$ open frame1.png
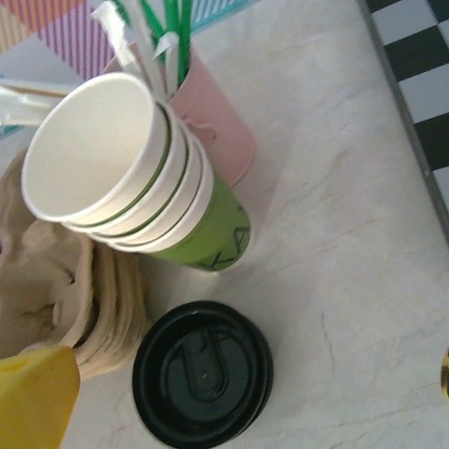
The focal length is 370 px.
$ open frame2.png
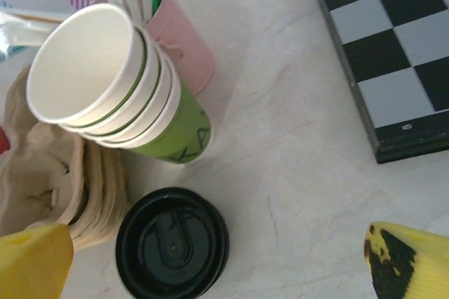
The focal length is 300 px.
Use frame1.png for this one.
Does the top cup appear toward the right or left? left
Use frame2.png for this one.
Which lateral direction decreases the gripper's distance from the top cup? left
